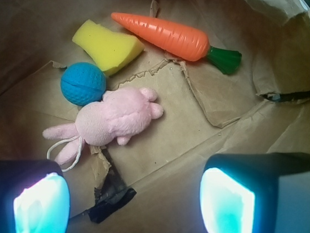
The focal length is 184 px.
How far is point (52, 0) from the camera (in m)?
0.168
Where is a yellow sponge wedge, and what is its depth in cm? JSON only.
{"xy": [107, 46], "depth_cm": 17.0}
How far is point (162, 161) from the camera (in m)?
0.176
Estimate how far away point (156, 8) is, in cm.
18.2
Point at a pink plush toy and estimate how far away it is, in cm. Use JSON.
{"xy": [115, 120], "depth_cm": 15.0}
